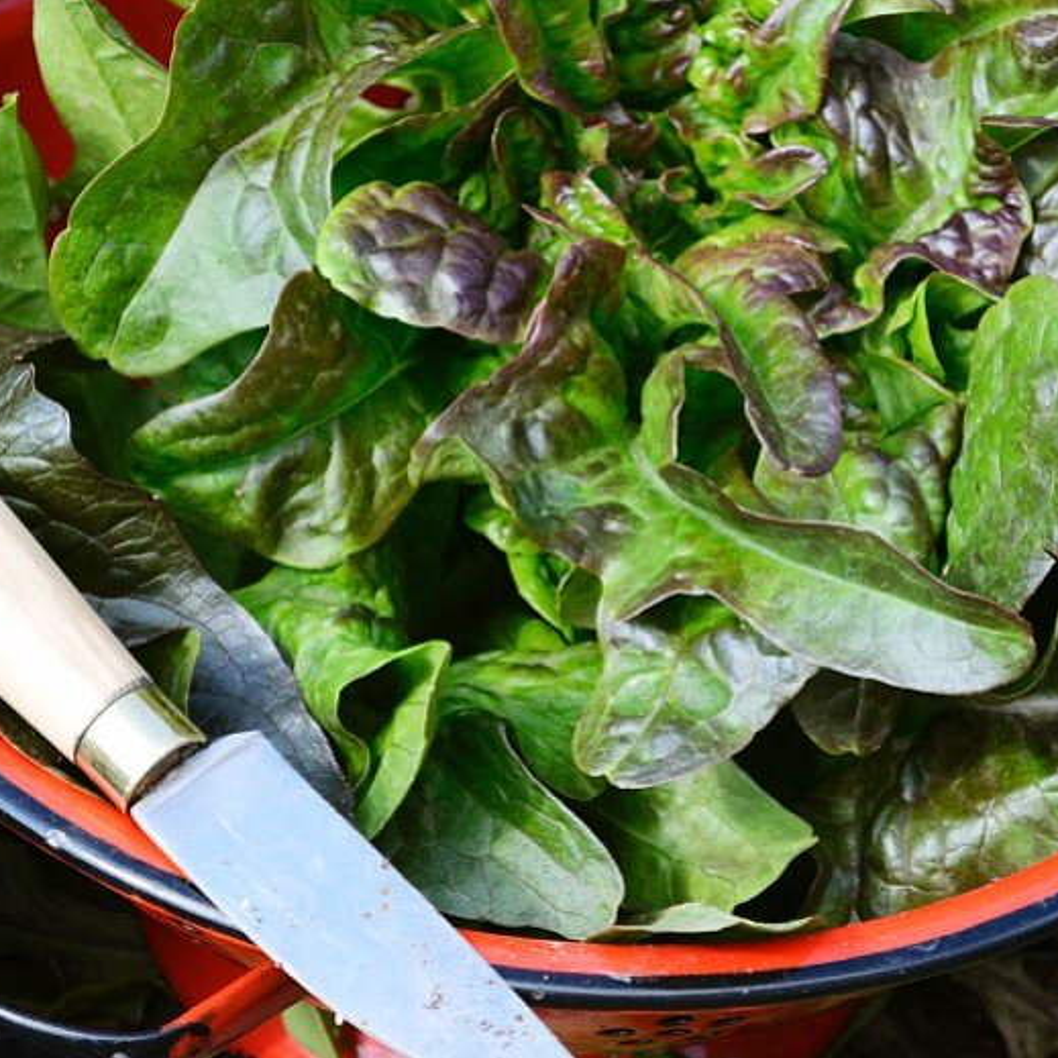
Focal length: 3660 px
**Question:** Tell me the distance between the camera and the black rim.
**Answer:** The distance from the camera to the black rim is 62.0 cm.

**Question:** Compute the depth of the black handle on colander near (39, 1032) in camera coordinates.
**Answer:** From where the picture was taken, the black handle on colander near (39, 1032) is about 64.5 cm away.

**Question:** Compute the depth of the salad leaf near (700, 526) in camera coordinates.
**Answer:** The range from the camera to the salad leaf near (700, 526) is 63.5 cm.

